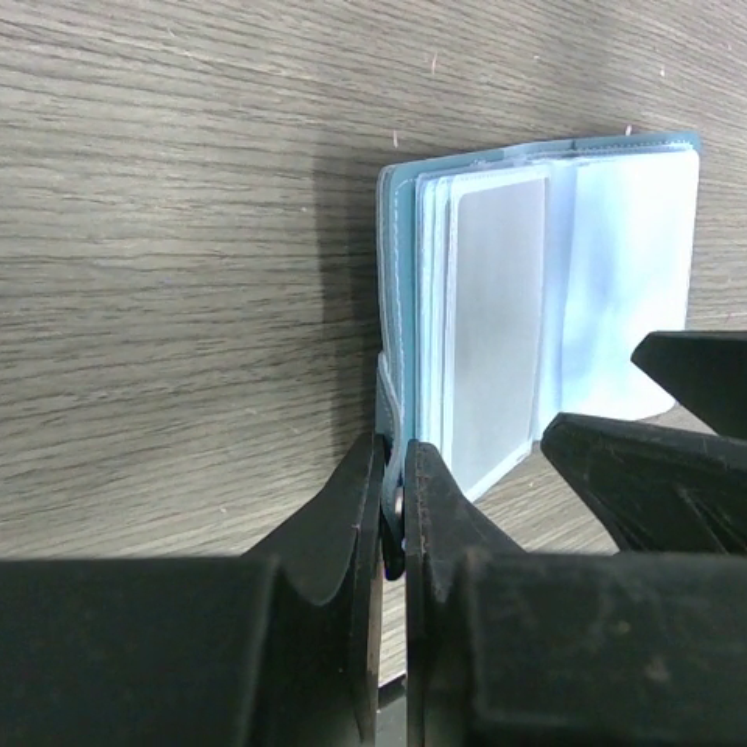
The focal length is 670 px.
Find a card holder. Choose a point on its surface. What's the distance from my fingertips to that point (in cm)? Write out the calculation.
Where the fingertips would meet: pixel (387, 458), depth ≈ 14.9 cm
Card holder: pixel (536, 234), depth ≈ 20.0 cm
Ahead = object depth - fingertip depth = 20.0 - 14.9 = 5.1 cm
Right of the fingertips ≈ 4.3 cm
Down from the fingertips ≈ -6.0 cm
Straight-line distance = √(ahead² + right² + down²) = √(5.1² + 4.3² + (-6.0)²) = 9.0 cm
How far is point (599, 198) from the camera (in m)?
0.22
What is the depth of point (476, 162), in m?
0.18
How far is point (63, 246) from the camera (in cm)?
12.5
